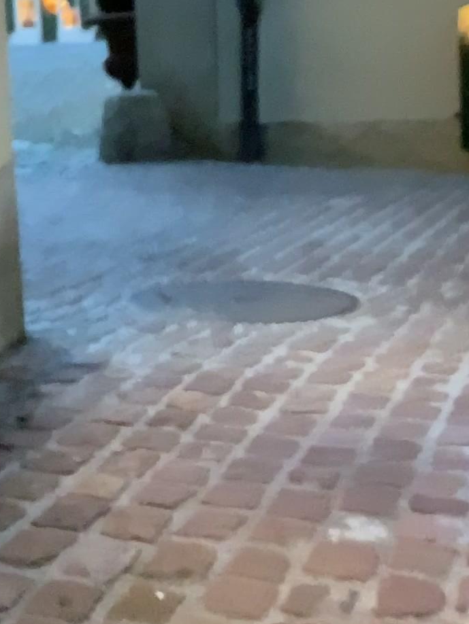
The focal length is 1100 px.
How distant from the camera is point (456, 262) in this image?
391 centimetres

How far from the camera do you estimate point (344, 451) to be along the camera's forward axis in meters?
2.05

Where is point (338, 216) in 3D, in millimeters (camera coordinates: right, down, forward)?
(463, -423, 4831)

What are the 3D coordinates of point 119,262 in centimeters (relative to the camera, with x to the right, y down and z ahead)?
(-40, -17, 378)

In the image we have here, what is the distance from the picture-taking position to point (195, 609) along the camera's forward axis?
1.52 meters

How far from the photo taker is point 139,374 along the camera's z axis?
2.51 metres

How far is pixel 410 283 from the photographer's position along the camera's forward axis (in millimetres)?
3570

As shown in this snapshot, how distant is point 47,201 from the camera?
4.85 metres

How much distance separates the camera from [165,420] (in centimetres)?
222

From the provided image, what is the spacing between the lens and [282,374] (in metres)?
2.53

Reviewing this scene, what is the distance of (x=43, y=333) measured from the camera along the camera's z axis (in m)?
2.83
